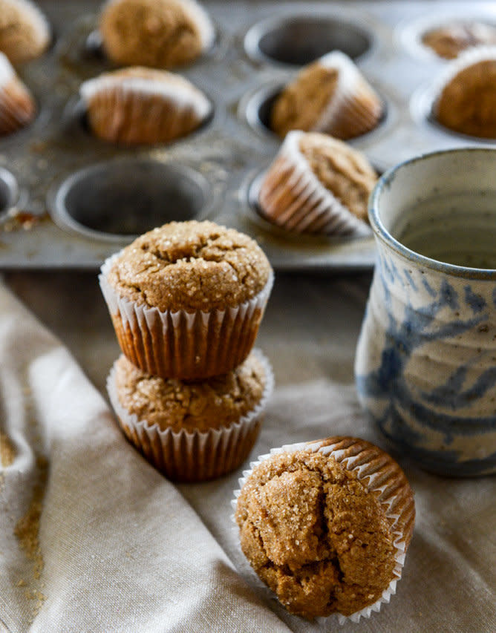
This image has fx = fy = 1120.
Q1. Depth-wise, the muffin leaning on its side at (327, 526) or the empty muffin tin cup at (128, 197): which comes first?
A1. the muffin leaning on its side

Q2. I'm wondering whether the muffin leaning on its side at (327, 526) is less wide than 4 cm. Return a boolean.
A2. false

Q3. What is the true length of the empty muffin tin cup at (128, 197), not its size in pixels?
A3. ~8.0 cm

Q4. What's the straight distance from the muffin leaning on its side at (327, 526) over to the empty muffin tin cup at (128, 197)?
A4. ~24.8 cm

